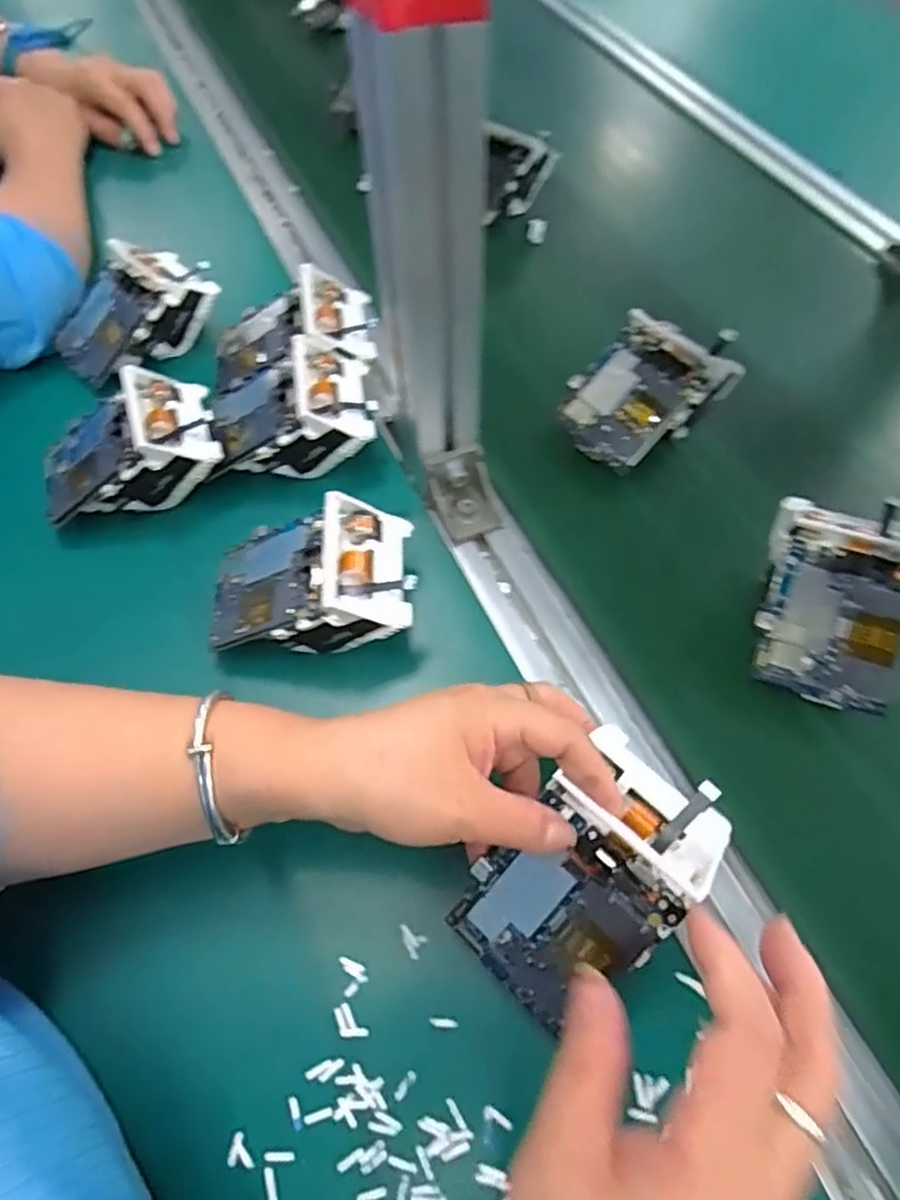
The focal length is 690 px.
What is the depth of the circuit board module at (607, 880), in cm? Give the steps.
Edge pixels: (709, 781), (514, 998)
Real size ~ 12.8 cm
Apparent size = sqrt((709 - 514)**2 + (998 - 781)**2) = 292 px
Depth = focal length * real size / apparent size = 690 * 12.8 / 292 = 30.2 cm
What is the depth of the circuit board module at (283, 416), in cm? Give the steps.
Edge pixels: (210, 407), (373, 408)
Real size ~ 10.7 cm
Apparent size = sqrt((373 - 210)**2 + (408 - 407)**2) = 163 px
Depth = focal length * real size / apparent size = 690 * 10.7 / 163 = 45.3 cm
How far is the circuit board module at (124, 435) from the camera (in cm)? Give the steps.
Edge pixels: (47, 457), (225, 457)
Real size ~ 11.5 cm
Apparent size = 225 - 47 = 178 px
Depth = focal length * real size / apparent size = 690 * 11.5 / 178 = 44.6 cm
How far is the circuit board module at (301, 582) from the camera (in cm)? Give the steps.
Edge pixels: (218, 578), (418, 578)
Real size ~ 11.2 cm
Apparent size = 418 - 218 = 200 px
Depth = focal length * real size / apparent size = 690 * 11.2 / 200 = 38.6 cm
